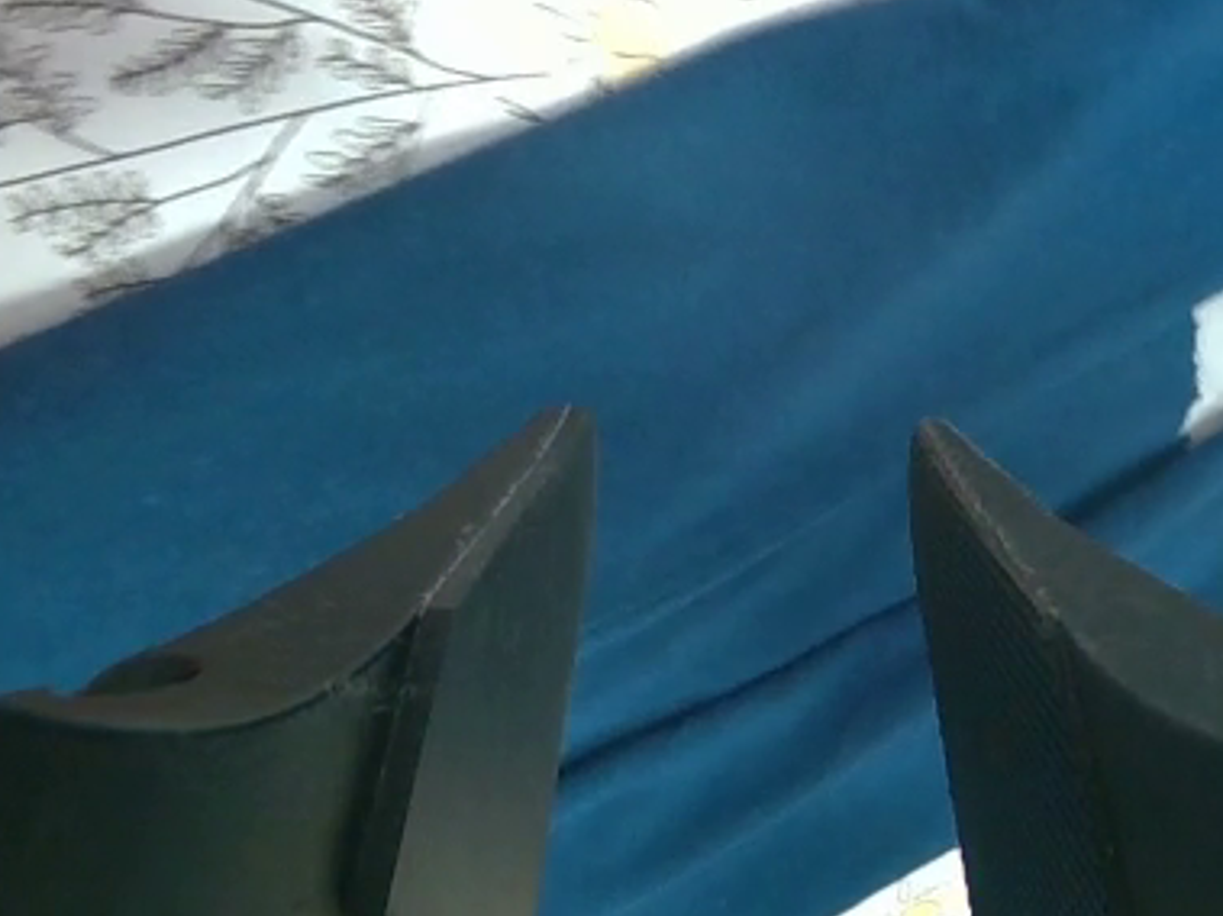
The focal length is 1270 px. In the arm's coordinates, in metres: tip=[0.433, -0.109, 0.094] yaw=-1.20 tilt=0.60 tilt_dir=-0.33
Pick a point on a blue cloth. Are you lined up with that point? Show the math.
Blue cloth: at (960, 198)
Spot straight below the gripper: (570, 232)
Gap right in the picture ≈ 0.071 m
Gap up in the picture ≈ -0.003 m
Picture right, in the arm's axes = (cos(yaw), sin(yaw)) = (cos(-1.20), sin(-1.20)) = (0.362, -0.932)
Picture up, in the arm's axes = (-sin(yaw), cos(yaw)) = (0.932, 0.362)
Move = gap right × picture right + gap up × picture up = 0.071 × (0.362, -0.932) + (-0.003) × (0.932, 0.362) = (0.023, -0.067) m
Target = tip + move = (0.433, -0.109) + (0.023, -0.067) = (0.456, -0.176) m
Distance to move = √(0.023² + (-0.067)²) = 0.071 m
Lined up (within 0.02 m)? 0.071 ≥ 0.02, so no
